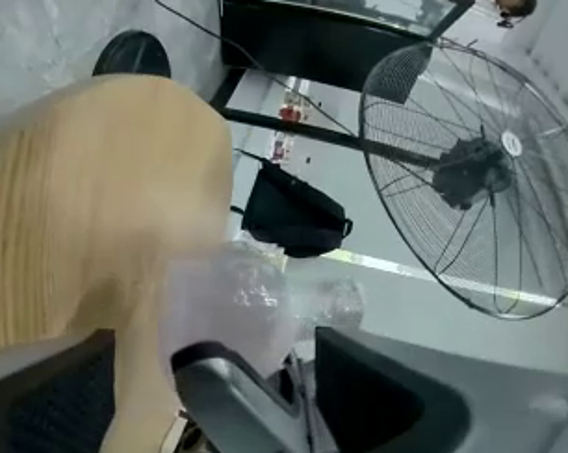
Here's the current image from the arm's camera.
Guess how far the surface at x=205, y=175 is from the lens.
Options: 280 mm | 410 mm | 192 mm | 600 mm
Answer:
280 mm
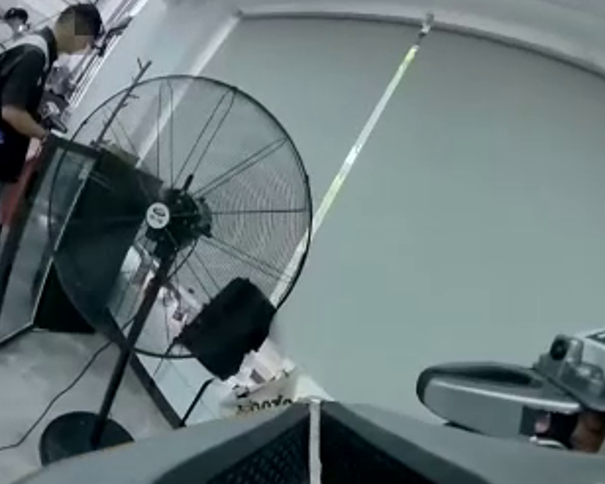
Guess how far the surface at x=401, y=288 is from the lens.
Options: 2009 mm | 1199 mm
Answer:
1199 mm
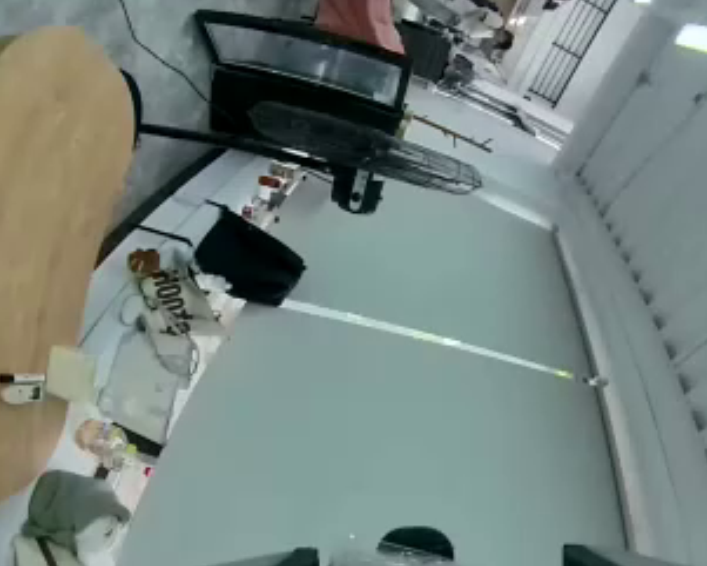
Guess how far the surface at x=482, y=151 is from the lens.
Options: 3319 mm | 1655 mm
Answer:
3319 mm
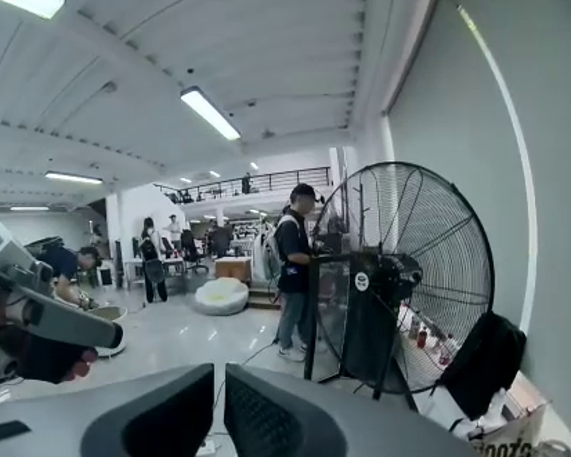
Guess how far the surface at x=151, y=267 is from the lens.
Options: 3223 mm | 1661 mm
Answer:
3223 mm
